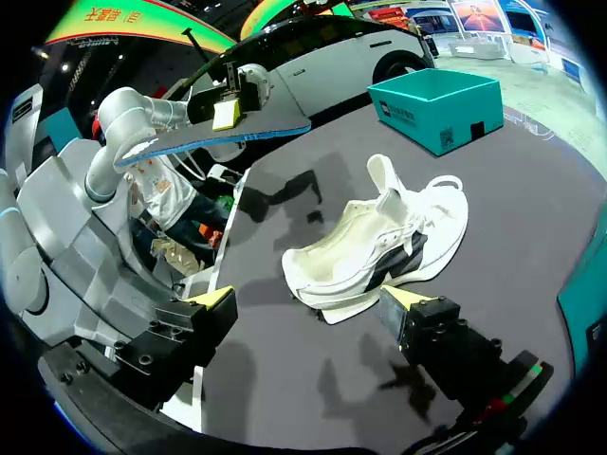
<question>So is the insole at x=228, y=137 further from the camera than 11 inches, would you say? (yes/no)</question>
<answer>No.</answer>
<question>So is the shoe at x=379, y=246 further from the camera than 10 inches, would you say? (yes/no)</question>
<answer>No.</answer>
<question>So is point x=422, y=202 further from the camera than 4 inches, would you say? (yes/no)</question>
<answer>Yes.</answer>
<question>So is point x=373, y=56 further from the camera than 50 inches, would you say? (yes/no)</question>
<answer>Yes.</answer>
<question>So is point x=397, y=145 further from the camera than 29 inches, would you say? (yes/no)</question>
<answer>No.</answer>
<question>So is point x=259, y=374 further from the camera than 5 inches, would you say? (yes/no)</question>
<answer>Yes.</answer>
